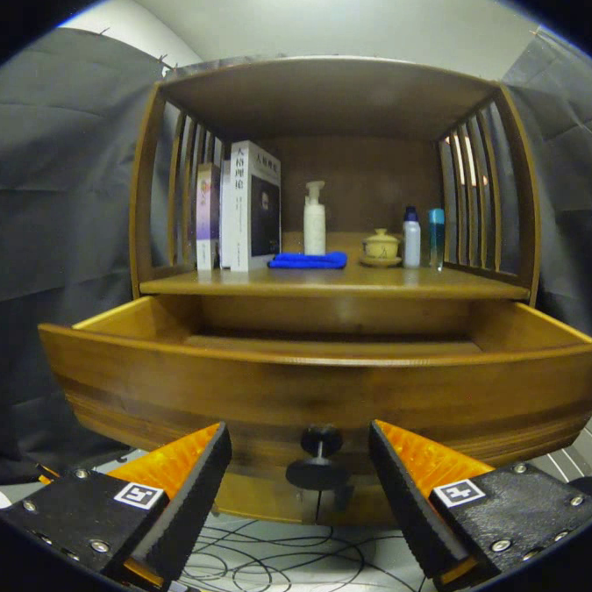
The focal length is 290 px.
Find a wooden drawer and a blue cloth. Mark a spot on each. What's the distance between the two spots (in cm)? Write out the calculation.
Wooden drawer: pixel (474, 372), depth ≈ 14.8 cm
Blue cloth: pixel (287, 260), depth ≈ 52.4 cm
Gap across the image ≈ 19.2 cm
Depth gap = 52.4 − 14.8 = 37.6 cm
Straight-line distance = √(gap across the image² + depth gap²) = √(19.2² + 37.6²) = 42.2 cm
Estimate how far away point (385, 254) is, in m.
0.519
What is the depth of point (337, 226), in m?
0.642
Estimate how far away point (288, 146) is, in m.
0.594
